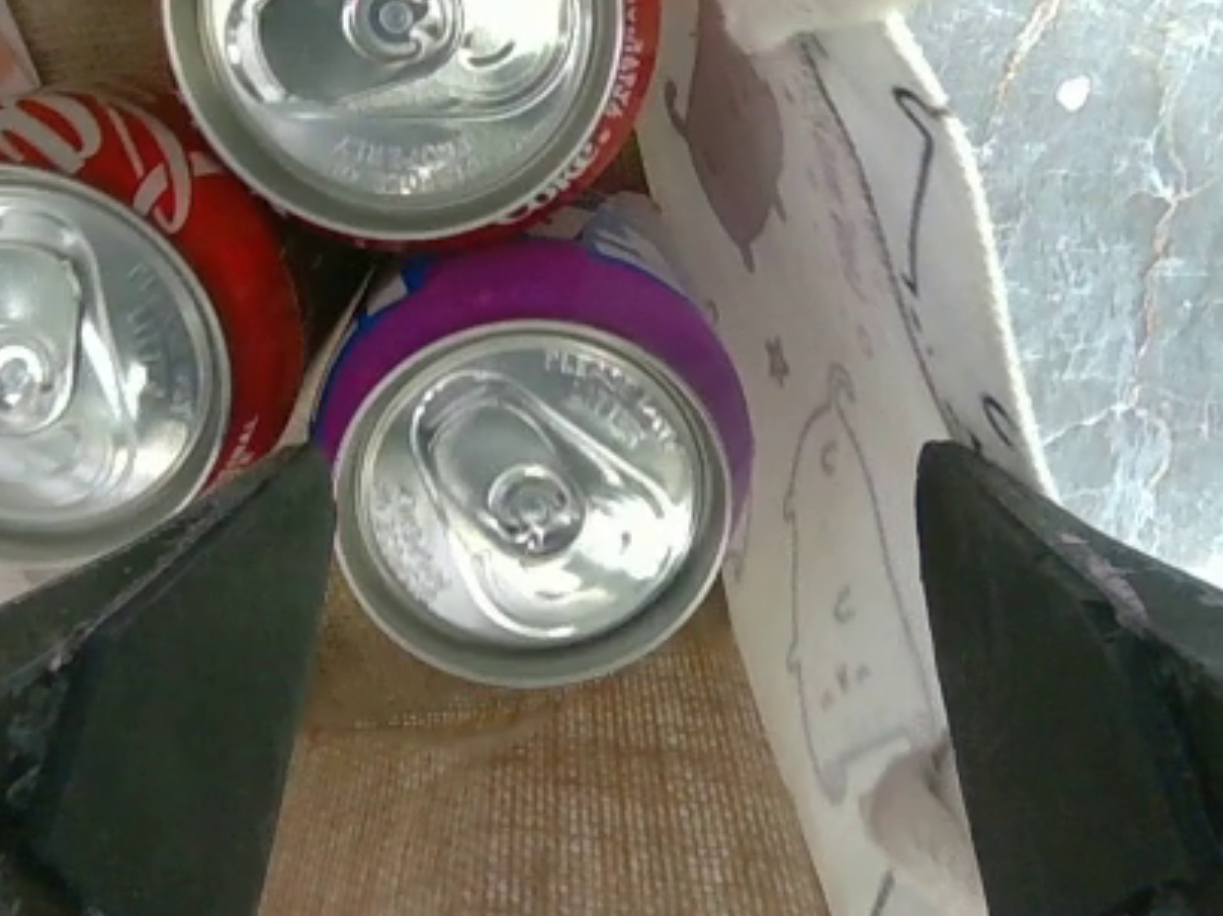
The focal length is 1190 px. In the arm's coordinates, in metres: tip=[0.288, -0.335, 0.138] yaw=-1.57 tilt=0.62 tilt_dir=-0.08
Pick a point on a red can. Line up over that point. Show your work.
Red can: pixel (50, 341)
Where the gripper would land: (616, 442)
Offset right in the picture ≈ -0.070 m
Offset up in the picture ≈ 0.016 m
Picture right, in the arm's axes = (cos(yaw), sin(yaw)) = (cos(-1.57), sin(-1.57)) = (0.001, -1.000)
Picture up, in the arm's axes = (-sin(yaw), cos(yaw)) = (1.000, 0.001)
Move = offset right × picture right + offset up × picture up = -0.070 × (0.001, -1.000) + 0.016 × (1.000, 0.001) = (0.016, 0.070) m
Goal = tip + move = (0.288, -0.335) + (0.016, 0.070) = (0.304, -0.265) m
Length of the move = √(0.016² + 0.070²) = 0.072 m
Lined up to begin with (within 0.02 m)? 0.072 ≥ 0.02, so no
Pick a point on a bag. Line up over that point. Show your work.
Bag: pixel (711, 835)
Where the gripper would land: (616, 442)
Offset right in the picture ≈ 0.016 m
Offset up in the picture ≈ -0.081 m
Picture right, in the arm's axes = (cos(yaw), sin(yaw)) = (cos(-1.57), sin(-1.57)) = (0.001, -1.000)
Picture up, in the arm's axes = (-sin(yaw), cos(yaw)) = (1.000, 0.001)
Move = offset right × picture right + offset up × picture up = 0.016 × (0.001, -1.000) + (-0.081) × (1.000, 0.001) = (-0.081, -0.016) m
Goal = tip + move = (0.288, -0.335) + (-0.081, -0.016) = (0.207, -0.351) m
Length of the move = √((-0.081)² + (-0.016)²) = 0.083 m
Lined up to begin with (within 0.02 m)? 0.083 ≥ 0.02, so no
